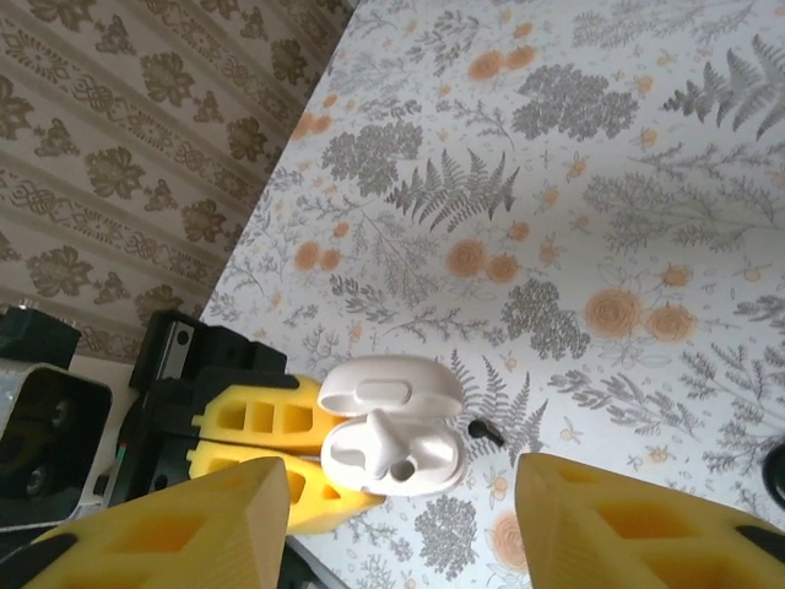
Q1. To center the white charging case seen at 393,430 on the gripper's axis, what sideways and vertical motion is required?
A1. left: 0.002 metres, down: 0.020 metres

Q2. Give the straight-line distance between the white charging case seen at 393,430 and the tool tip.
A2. 0.042 metres

